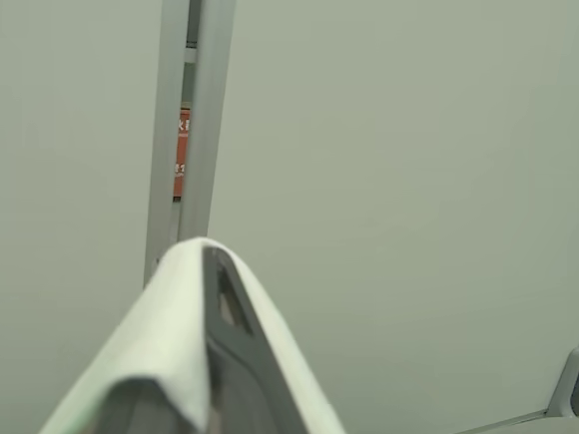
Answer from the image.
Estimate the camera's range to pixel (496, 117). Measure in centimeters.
Close to 83.7 cm.
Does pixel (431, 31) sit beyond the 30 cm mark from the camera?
Yes
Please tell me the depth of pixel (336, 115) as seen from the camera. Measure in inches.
I'd say 26.6 in.
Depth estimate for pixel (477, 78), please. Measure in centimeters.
Somewhere near 78.8 cm.
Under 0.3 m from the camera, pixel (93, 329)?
No
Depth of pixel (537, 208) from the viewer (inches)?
Estimated at 38.2 in.
